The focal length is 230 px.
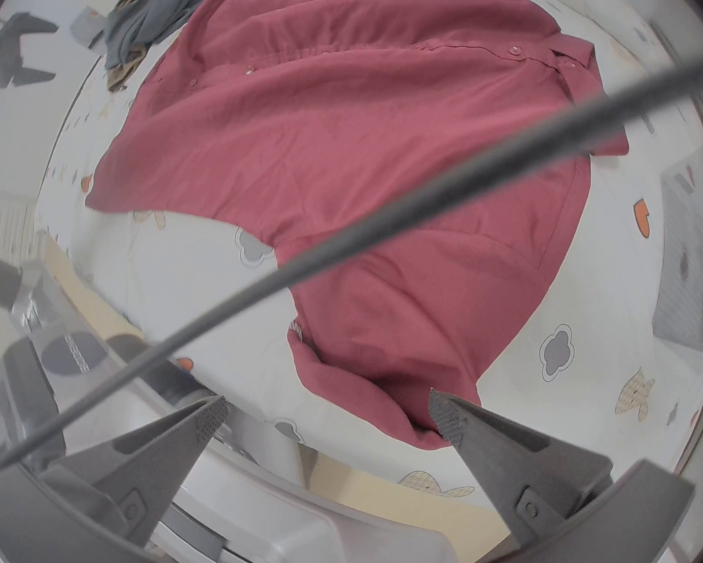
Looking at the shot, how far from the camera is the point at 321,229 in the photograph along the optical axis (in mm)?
165

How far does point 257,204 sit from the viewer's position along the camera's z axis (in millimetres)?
179

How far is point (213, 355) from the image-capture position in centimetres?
20.2

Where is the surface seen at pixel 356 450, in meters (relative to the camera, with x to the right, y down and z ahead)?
(0.008, 0.156, 0.182)

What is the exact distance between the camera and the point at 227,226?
196 mm

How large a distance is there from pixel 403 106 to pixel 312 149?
0.083 metres

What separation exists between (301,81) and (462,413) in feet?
0.845

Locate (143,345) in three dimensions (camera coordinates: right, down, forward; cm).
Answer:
(-26.6, 8.2, 21.6)

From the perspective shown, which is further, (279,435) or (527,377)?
(279,435)

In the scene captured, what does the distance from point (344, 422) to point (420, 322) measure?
115 millimetres

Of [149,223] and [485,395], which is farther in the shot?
[149,223]

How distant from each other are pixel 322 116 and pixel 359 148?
0.048 meters

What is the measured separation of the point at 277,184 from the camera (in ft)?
0.584

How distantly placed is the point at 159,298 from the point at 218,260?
10.7cm

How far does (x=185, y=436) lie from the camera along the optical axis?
0.176ft

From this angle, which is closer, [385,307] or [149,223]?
[385,307]

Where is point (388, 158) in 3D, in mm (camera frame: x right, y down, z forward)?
(30, -94, 163)

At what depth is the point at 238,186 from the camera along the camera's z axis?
184 millimetres

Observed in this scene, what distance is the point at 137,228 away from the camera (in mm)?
218

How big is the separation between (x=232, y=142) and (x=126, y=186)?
7.62 inches

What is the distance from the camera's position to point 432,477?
0.171 metres
